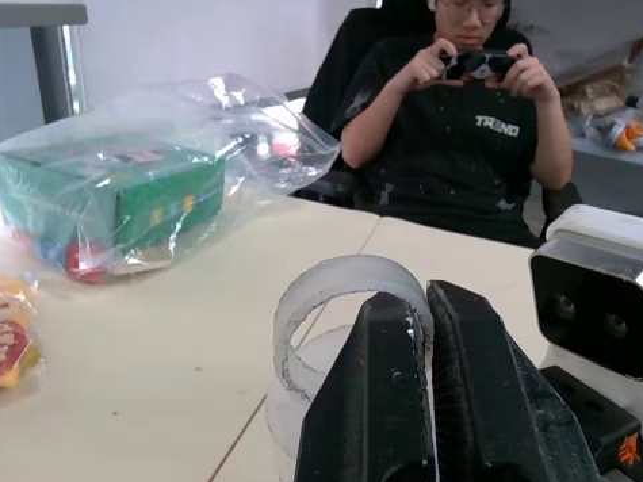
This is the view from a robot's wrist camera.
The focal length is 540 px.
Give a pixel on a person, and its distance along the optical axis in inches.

(467,111), 44in

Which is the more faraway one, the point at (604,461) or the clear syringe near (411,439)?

not in this picture

